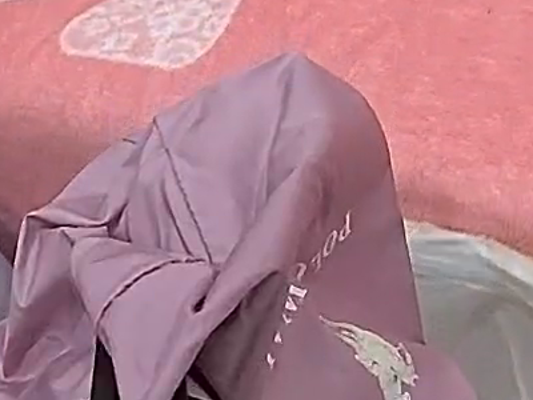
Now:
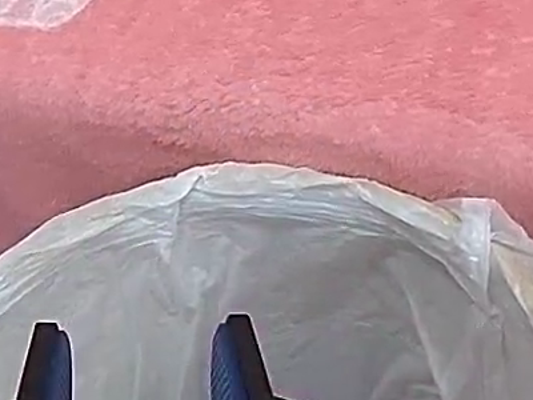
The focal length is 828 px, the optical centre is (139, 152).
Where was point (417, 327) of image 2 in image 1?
[515, 377]
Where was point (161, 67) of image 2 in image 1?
hidden
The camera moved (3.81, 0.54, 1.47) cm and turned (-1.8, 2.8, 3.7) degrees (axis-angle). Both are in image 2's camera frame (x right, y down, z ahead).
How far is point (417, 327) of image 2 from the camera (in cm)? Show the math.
In image 1: (515, 377)
Lens distortion: too large to triangulate
Estimated depth ≈ 31.1 cm
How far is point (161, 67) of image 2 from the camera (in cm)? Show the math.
In image 1: hidden, so can't triangulate
Estimated depth ≈ 35.7 cm
